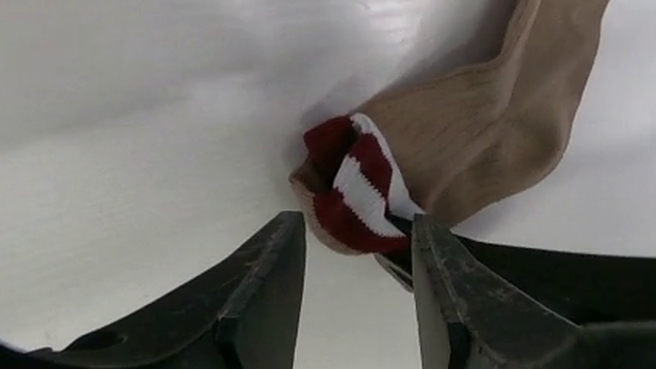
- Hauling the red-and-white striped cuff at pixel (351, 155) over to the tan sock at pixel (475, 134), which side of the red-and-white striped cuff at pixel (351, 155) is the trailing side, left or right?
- Left
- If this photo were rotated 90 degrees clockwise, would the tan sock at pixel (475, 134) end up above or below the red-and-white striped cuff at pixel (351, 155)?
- Below
